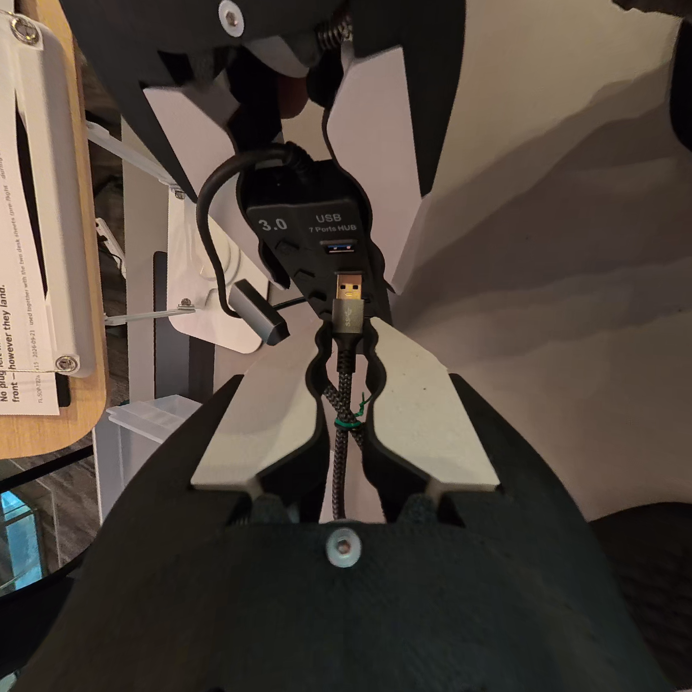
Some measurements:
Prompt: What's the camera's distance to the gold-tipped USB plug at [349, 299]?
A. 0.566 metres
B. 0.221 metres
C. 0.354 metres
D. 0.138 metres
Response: D

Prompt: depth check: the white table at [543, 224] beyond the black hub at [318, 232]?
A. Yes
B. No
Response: A

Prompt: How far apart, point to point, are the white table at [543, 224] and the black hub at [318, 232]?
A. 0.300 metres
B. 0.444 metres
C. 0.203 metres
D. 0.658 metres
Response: C

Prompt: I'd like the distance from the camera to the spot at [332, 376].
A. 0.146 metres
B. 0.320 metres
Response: B

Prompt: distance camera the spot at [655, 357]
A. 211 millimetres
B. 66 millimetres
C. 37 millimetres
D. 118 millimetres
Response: A

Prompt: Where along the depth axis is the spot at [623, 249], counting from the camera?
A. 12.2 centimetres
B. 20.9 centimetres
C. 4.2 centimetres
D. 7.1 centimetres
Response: B

